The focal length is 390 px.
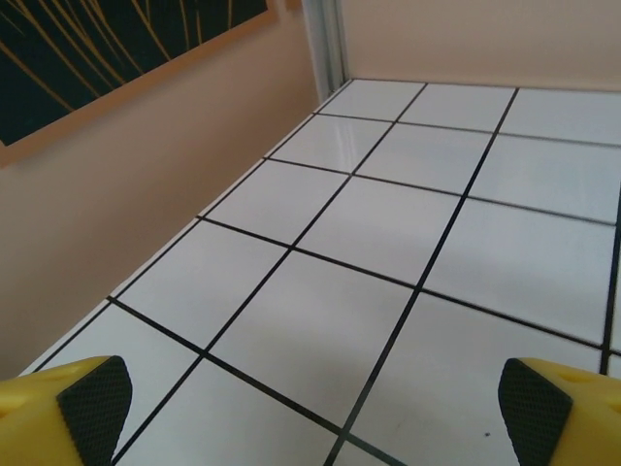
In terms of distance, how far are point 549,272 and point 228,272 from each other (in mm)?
218

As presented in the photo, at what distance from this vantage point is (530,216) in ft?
0.902

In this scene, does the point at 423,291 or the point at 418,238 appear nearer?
the point at 423,291

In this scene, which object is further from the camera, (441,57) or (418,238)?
(441,57)

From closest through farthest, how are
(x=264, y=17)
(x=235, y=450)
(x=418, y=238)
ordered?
(x=235, y=450), (x=418, y=238), (x=264, y=17)

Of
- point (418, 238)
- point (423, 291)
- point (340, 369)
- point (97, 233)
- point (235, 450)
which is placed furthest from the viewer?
point (97, 233)

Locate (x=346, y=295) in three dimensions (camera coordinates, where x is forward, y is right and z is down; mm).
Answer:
(254, 25, 40)

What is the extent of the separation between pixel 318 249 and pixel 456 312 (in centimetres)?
10.7

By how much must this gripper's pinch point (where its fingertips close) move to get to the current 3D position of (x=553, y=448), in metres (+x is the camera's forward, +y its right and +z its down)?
(-0.019, 0.047, 0.008)

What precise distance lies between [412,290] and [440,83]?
0.325m

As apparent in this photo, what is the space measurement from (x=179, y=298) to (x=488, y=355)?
0.678ft

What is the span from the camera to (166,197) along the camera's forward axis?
1.194 feet

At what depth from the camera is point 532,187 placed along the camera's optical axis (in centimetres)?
29.6

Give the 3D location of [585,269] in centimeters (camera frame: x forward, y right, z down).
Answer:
(23.4, 17.0, 2.1)

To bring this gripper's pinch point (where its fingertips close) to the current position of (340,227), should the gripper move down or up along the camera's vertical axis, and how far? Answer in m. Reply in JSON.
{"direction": "up", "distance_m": 0.040}

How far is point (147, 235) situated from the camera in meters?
0.355

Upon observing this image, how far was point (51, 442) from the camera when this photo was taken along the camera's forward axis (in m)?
0.068

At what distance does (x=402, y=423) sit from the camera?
0.619 ft

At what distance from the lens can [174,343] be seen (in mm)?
251

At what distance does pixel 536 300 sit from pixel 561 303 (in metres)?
0.013

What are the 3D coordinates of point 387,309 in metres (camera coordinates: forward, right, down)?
(0.240, 0.049, 0.046)

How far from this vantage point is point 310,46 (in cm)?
49.2

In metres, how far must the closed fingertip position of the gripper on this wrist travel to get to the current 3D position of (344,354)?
0.135

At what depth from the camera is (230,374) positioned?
227mm

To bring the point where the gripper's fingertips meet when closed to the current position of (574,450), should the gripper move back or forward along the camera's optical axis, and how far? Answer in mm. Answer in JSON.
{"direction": "back", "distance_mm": 25}

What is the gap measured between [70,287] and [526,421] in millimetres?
325

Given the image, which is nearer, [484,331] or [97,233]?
[484,331]
